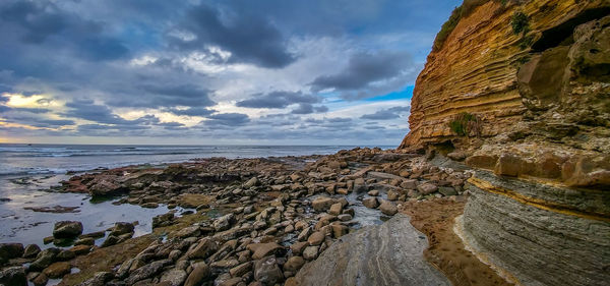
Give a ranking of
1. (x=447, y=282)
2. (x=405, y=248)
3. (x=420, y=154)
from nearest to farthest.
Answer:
1. (x=447, y=282)
2. (x=405, y=248)
3. (x=420, y=154)

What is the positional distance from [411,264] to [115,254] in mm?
7145

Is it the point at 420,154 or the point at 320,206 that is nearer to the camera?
the point at 320,206

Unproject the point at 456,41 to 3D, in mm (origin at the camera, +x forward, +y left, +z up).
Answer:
(14195, -9074, 6070)

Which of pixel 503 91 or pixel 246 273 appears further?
pixel 503 91

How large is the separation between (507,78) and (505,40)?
6.11 ft

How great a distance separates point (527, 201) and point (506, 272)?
1081 mm

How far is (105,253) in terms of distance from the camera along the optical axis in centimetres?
629

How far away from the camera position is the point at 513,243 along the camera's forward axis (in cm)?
361

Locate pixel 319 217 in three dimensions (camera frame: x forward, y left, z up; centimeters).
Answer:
(790, -49, -247)

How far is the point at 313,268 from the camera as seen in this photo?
461cm

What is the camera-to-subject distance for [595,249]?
2803mm

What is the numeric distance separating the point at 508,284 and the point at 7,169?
3750 centimetres

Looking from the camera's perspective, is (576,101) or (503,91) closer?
(576,101)

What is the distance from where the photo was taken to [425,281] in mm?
3555

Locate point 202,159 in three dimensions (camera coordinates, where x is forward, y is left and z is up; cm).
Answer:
(3934, 1691, -269)

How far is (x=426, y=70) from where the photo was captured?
18.2 metres

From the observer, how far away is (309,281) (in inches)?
167

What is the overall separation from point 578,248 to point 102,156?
2304 inches

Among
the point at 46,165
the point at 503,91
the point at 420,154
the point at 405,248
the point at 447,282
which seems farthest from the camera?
the point at 46,165

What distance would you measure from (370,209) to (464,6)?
14250mm

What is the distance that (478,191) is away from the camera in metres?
4.64

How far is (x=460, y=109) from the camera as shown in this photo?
13305 mm
